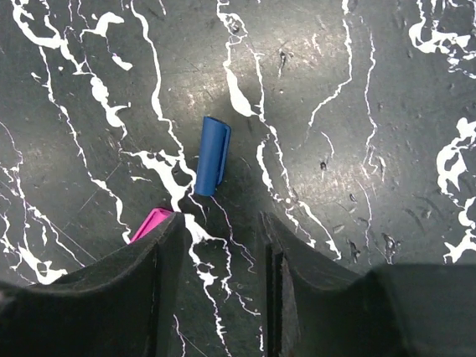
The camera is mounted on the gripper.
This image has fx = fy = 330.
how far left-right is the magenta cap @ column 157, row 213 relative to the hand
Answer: 37 mm left
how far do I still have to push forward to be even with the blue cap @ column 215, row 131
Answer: Around 46 mm
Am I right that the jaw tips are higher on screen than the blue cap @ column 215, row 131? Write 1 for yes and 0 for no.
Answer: 0
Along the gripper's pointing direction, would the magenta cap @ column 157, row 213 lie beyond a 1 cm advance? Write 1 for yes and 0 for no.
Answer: 1
